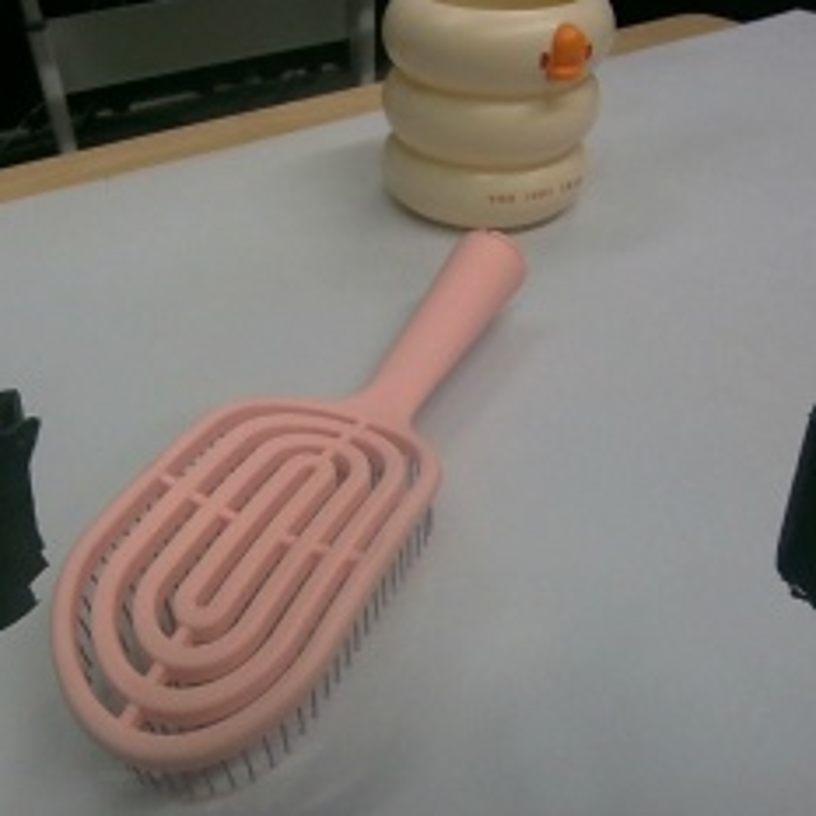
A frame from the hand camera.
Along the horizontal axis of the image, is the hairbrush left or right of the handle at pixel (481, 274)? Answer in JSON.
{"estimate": "left"}
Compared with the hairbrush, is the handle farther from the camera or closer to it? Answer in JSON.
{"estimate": "farther"}
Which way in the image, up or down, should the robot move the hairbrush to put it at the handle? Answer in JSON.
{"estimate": "up"}
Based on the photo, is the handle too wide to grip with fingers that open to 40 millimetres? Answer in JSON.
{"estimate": false}
